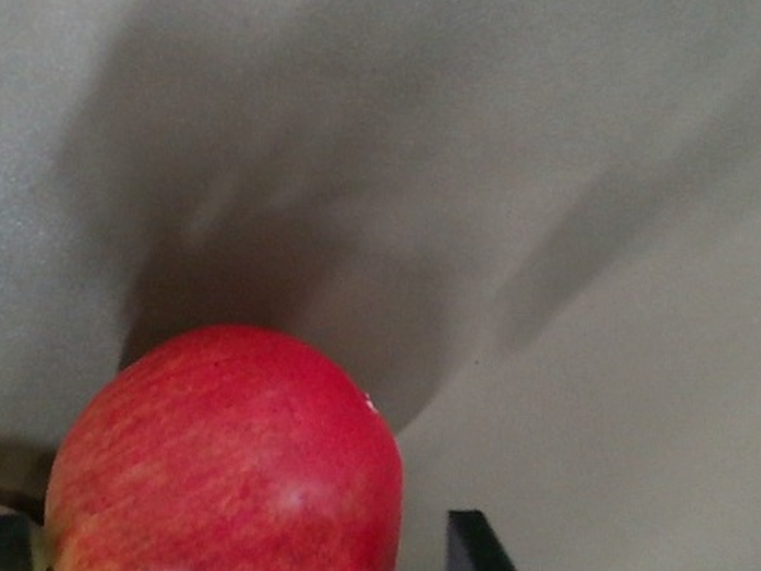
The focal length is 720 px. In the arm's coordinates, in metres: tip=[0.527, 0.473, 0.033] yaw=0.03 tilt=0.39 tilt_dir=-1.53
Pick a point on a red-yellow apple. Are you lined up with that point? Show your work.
Red-yellow apple: pixel (228, 512)
Spot straight below the gripper: (240, 525)
Offset right in the picture ≈ -0.001 m
Offset up in the picture ≈ 0.026 m
Picture right, in the arm's axes = (cos(yaw), sin(yaw)) = (cos(0.03), sin(0.03)) = (1.000, 0.030)
Picture up, in the arm's axes = (-sin(yaw), cos(yaw)) = (-0.030, 1.000)
Move = offset right × picture right + offset up × picture up = -0.001 × (1.000, 0.030) + 0.026 × (-0.030, 1.000) = (-0.002, 0.026) m
New position = tip + move = (0.527, 0.473) + (-0.002, 0.026) = (0.525, 0.499) m
Length of the move = √((-0.002)² + 0.026²) = 0.026 m
Lined up (within 0.02 m)? 0.026 ≥ 0.02, so no
